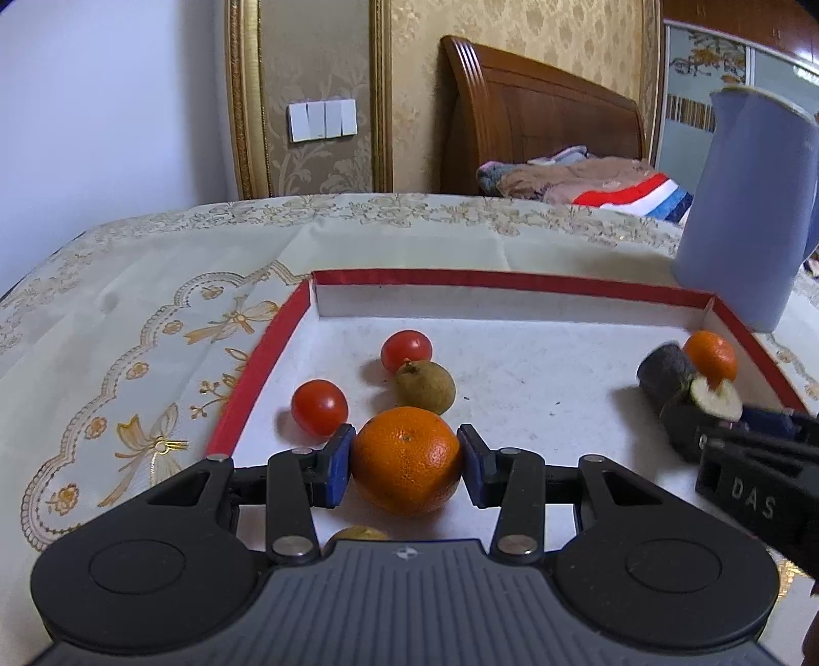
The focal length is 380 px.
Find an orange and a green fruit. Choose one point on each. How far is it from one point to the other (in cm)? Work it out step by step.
Orange: pixel (405, 454), depth ≈ 12.3 cm
Green fruit: pixel (425, 384), depth ≈ 17.9 cm
Difference in the image plane ≈ 1.9 cm
Depth difference = 17.9 − 12.3 = 5.6 cm
Straight-line distance = √(difference in the image plane² + depth difference²) = √(1.9² + 5.6²) = 5.9 cm
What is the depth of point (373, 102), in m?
0.83
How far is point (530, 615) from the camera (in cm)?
4.3
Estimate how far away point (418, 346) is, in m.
0.20
